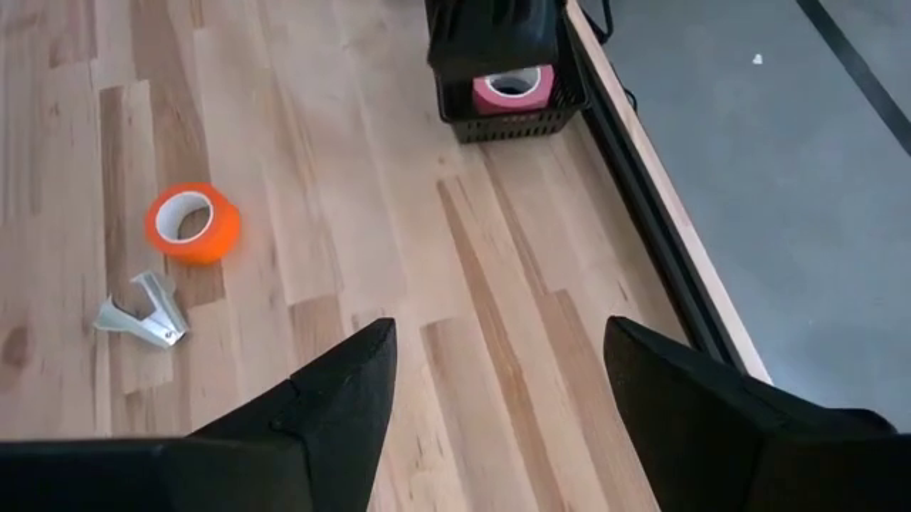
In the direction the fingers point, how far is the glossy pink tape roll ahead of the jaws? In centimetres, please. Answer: 28.6cm
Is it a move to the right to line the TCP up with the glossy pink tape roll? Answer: yes
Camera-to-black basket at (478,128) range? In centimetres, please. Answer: 36.4cm
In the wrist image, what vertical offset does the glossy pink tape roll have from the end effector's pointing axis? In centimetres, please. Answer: up by 5.0cm
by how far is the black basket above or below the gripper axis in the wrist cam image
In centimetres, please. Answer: up by 2.2cm
